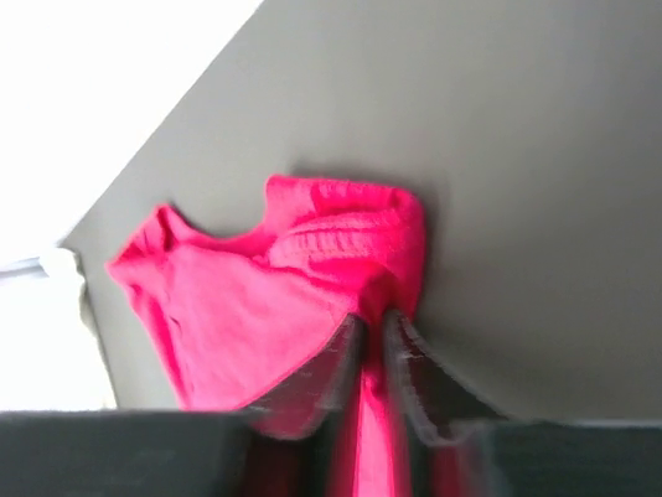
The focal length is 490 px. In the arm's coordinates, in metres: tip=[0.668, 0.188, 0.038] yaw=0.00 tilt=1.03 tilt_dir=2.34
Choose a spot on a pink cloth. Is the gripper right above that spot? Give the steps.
Pink cloth: pixel (239, 309)
Where the gripper would land: (399, 310)
Gap right in the image ≈ -0.102 m
Gap up in the image ≈ -0.024 m
Image right, in the arm's axes = (cos(yaw), sin(yaw)) = (cos(0.00), sin(0.00)) = (1.000, 0.000)
Image up, in the arm's axes = (-sin(yaw), cos(yaw)) = (0.000, 1.000)
Move = gap right × image right + gap up × image up = -0.102 × (1.000, 0.000) + (-0.024) × (0.000, 1.000) = (-0.102, -0.024) m
Goal = tip + move = (0.668, 0.188) + (-0.102, -0.024) = (0.566, 0.164) m
Distance to move = √((-0.102)² + (-0.024)²) = 0.105 m
Lined up (within 0.02 m)? 0.105 ≥ 0.02, so no
